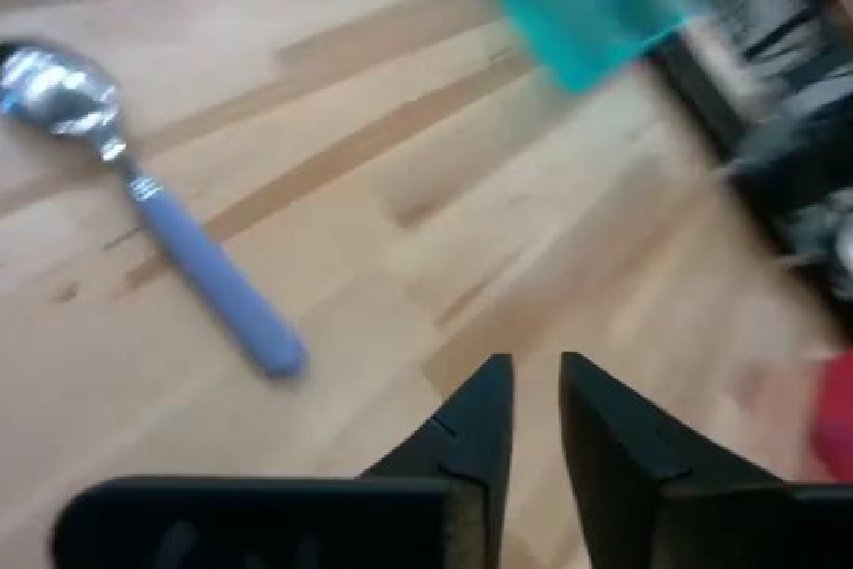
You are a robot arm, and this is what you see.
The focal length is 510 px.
Question: Tell me how to nudge the arm so it's aiming right at the silver spoon at <52, 87>. Answer in a sentence.
Answer: The offset is 17.9 cm to the left and 6.1 cm up.

Question: Relative to the gripper, how far over to the left or right is the handle at <266, 337>? Answer in a sentence.
Answer: I'd say 10.3 cm to the left.

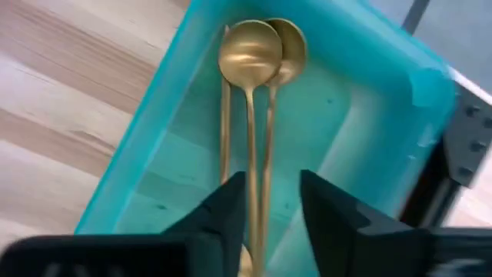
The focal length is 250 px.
Question: Tell me how to nudge the arm so it's aiming right at the gold spoon at <250, 57>. Answer in a sentence.
Answer: The offset is 1.1 cm to the left and 4.9 cm up.

